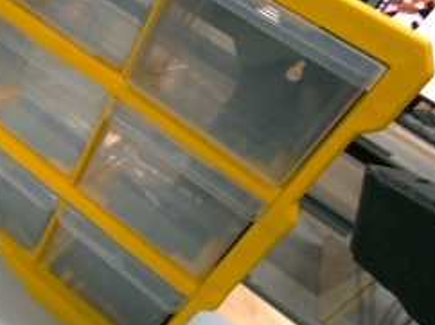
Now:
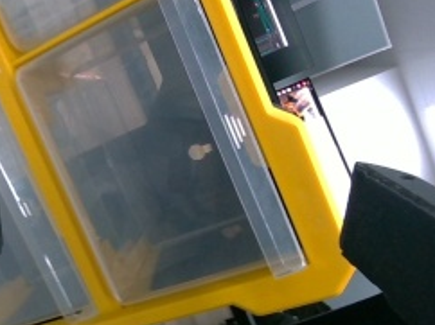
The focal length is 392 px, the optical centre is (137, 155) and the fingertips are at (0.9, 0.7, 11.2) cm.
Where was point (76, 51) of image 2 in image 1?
[153, 51]
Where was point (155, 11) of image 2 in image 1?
out of view
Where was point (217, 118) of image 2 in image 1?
[259, 18]
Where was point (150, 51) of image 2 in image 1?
[205, 23]
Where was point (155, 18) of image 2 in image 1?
out of view
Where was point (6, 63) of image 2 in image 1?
[120, 83]
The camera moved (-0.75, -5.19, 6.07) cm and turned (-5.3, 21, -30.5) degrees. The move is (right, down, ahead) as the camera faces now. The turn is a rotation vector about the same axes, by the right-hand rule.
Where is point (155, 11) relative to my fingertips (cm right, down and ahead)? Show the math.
In image 1: out of view, so can't triangulate
Depth by eye ≈ 14.9 cm
Right of the camera = (x - centre x) × depth / focal length = (155 - 137) × 14.9 / 392 = 0.7 cm
Down from the camera = (y - centre y) × depth / focal length = (11 - 155) × 14.9 / 392 = -5.5 cm
Offset = (right, down, depth) - fingertips = (0.7, -5.5, 14.9) - (0.9, 0.7, 11.2) = (-0.2, -6.2, 3.7) cm
Would the fingertips close on that exact spot? no
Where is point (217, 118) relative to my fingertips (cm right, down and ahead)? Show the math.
In image 1: (259, 18)
Lens distortion: small
With the camera's turn undone = (259, 18) rotated by (5.3, -21, 30.5) degrees = (178, 31)
Parallax in y = 31 - 118 = -87 px
Pixels from centre = 31 - 155 = -124 px
Depth = (focal length × move down - pixels from centre × move ahead) / parallax = (392 × (-5.19) - (-124) × 6.07) / (-87) = (-2034.48 - (-752.68)) / (-87) = -1281.8 / (-87) = 14.7 cm
Right of the camera = (x - centre x) × depth / focal length = (217 - 137) × 14.7 / 392 = 3.0 cm
Down from the camera = (y - centre y) × depth / focal length = (118 - 155) × 14.7 / 392 = -1.4 cm
Offset = (right, down, depth) - fingertips = (3.0, -1.4, 14.7) - (0.9, 0.7, 11.2) = (2.1, -2.1, 3.5) cm
Would the fingertips close on that exact spot? no
